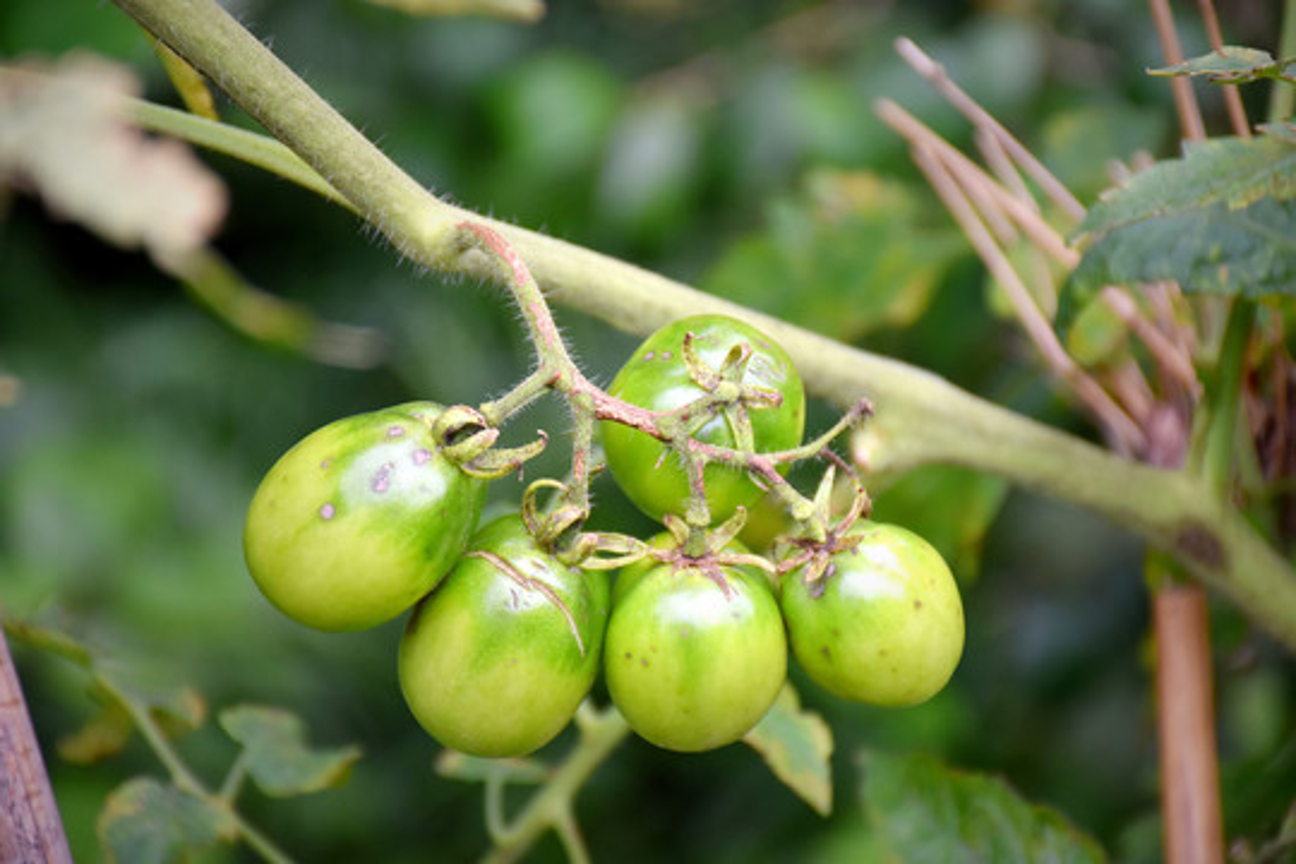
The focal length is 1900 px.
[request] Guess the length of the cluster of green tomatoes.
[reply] Maybe 11.4 centimetres.
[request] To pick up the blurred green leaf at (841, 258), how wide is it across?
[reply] Approximately 4.5 centimetres.
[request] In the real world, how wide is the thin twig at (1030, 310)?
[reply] Somewhere near 0.5 centimetres.
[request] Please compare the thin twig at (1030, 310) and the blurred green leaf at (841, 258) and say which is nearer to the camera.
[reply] the thin twig
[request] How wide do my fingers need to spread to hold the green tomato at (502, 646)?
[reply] I'd say 3.0 centimetres.
